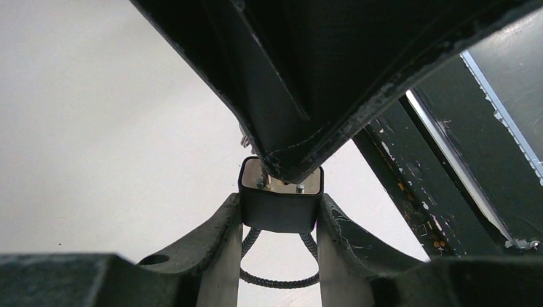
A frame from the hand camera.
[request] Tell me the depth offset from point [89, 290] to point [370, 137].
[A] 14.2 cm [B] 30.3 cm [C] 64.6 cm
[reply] [B]
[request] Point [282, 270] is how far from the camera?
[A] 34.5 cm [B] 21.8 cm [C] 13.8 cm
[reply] [A]
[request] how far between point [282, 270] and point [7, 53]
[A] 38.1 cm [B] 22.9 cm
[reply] [A]
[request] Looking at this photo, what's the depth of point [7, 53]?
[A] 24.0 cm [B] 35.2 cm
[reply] [B]
